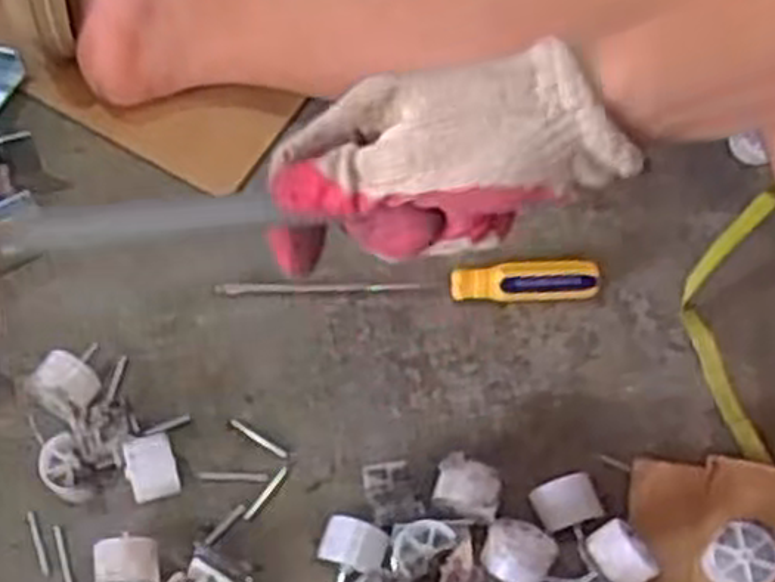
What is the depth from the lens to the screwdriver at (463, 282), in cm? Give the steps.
Opposite edges: (220, 294), (603, 278)
Physical size parallel to the image plane ≈ 22.9 cm
Size in the image = sqrt((603 - 220)^2 + (294 - 278)^2) = 383 px
Focal length ≈ 1090 px
Depth = focal length * physical size / size in the image = 1090 * 22.9 / 383 = 65.2 cm
